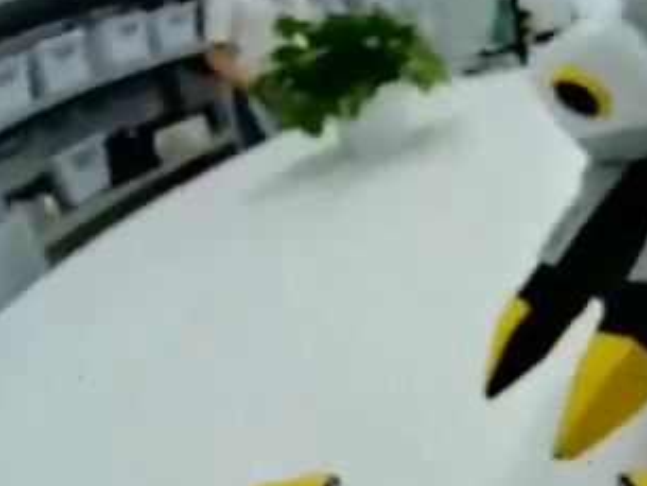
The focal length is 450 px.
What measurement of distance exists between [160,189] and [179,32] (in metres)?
0.982

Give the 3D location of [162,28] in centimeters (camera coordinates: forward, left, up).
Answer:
(202.9, 89.7, 105.8)

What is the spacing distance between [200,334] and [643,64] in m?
0.407

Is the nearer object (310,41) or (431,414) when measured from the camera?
(431,414)

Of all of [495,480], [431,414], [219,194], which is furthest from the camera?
[219,194]

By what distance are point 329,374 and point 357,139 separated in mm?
601

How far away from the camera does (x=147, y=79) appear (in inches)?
102.39

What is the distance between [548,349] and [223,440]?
8.53 inches

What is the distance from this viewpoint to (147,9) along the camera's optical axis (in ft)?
7.794

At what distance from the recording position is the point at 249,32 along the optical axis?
1638 mm

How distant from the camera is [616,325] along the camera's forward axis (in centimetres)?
13.0

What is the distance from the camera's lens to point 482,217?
45.7 cm

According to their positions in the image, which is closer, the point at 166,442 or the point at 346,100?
the point at 166,442

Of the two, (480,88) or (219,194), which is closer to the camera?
(219,194)

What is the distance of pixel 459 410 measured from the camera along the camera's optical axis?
0.237 m

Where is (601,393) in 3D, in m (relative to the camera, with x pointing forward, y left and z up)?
(0.122, -0.089, -0.051)

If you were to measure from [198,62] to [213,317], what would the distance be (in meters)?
2.802

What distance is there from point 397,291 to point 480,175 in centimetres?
28.3

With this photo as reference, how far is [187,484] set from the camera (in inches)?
9.94

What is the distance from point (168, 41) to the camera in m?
2.076

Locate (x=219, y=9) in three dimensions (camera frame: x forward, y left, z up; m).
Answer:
(1.623, 0.481, 0.914)

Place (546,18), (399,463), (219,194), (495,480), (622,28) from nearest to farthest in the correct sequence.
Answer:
(622,28), (495,480), (399,463), (219,194), (546,18)

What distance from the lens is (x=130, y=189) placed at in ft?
6.920
